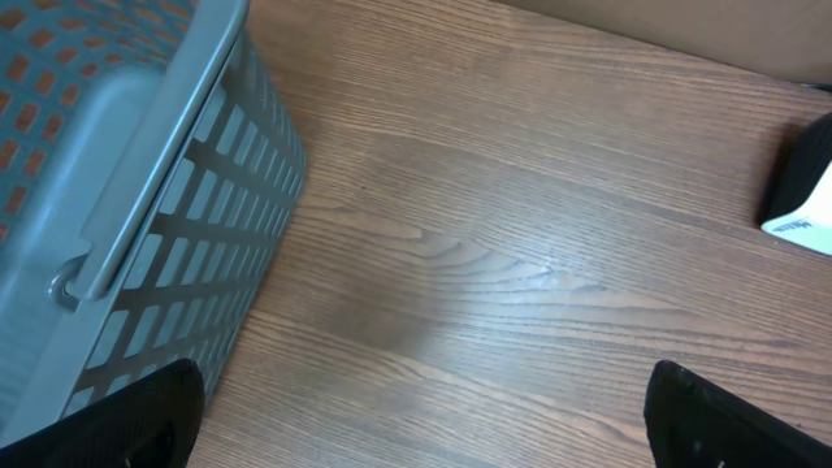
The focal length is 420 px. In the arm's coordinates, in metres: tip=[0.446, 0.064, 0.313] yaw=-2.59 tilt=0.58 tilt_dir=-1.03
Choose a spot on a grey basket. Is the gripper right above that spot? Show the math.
Grey basket: at (154, 160)
Going straight down, the gripper lands at: (415, 309)
Offset right in the picture ≈ -0.096 m
Offset up in the picture ≈ 0.066 m
Picture right, in the arm's axes = (cos(yaw), sin(yaw)) = (cos(-2.59), sin(-2.59)) = (-0.852, -0.524)
Picture up, in the arm's axes = (-sin(yaw), cos(yaw)) = (0.524, -0.852)
Move = offset right × picture right + offset up × picture up = -0.096 × (-0.852, -0.524) + 0.066 × (0.524, -0.852) = (0.116, -0.006) m
Goal = tip + move = (0.446, 0.064) + (0.116, -0.006) = (0.562, 0.058) m
Length of the move = √(0.116² + (-0.006)²) = 0.116 m
Lined up (within 0.02 m)? 0.116 ≥ 0.02, so no
